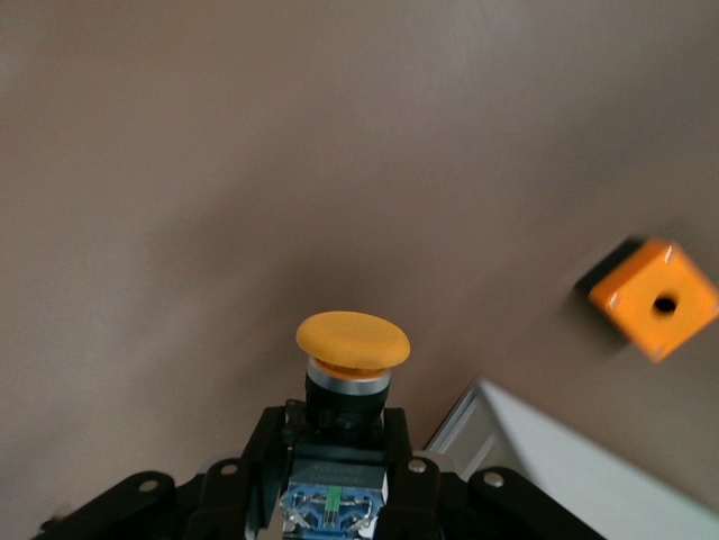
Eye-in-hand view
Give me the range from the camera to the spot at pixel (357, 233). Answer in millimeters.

435

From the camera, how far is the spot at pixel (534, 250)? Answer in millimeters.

431

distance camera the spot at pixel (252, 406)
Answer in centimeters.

48.1

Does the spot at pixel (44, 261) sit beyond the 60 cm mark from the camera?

nope

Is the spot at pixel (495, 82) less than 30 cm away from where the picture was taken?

nope

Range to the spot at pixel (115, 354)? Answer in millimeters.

473

